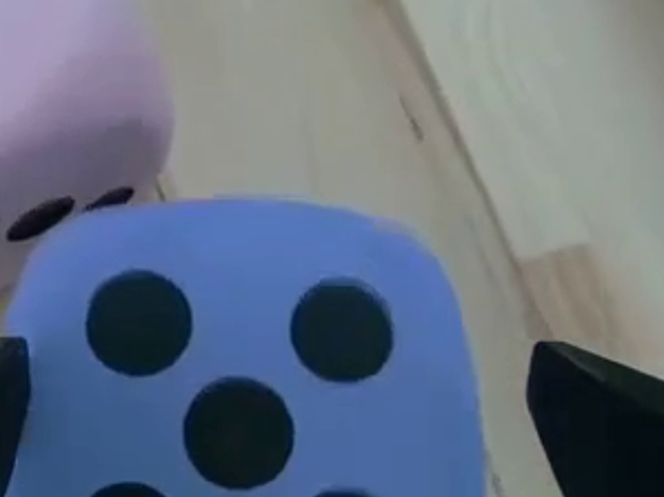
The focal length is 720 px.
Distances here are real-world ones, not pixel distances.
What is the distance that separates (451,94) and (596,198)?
0.173ft

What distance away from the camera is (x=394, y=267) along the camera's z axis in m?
0.123

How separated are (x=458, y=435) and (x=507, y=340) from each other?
0.097m

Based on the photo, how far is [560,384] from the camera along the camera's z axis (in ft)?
0.344

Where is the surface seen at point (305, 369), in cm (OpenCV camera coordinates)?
(-0.5, 1.9, 11.4)

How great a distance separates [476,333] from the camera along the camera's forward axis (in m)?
0.210

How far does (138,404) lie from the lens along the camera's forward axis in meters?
0.107

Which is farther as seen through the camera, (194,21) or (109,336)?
(194,21)

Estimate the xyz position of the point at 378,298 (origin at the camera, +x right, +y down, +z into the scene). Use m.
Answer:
(0.007, 0.008, 0.120)

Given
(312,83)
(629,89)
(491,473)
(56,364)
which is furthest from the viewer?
(629,89)

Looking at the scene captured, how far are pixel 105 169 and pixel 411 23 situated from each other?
0.412 feet

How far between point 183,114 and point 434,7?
8.9 cm

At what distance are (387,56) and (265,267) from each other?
5.18 inches

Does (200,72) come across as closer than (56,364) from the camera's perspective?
No

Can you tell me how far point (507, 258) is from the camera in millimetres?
218

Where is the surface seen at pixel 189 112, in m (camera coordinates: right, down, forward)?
(-0.042, -0.041, 0.210)

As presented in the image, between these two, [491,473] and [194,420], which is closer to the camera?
[194,420]

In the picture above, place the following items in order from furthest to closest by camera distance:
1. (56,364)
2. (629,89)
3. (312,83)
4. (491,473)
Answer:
(629,89), (312,83), (491,473), (56,364)

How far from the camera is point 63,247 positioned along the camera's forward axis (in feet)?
0.366

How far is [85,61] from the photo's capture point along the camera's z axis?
0.125 metres

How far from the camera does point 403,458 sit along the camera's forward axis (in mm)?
114

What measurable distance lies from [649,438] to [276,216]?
6.1 centimetres

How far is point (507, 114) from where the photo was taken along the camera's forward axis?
23.2cm
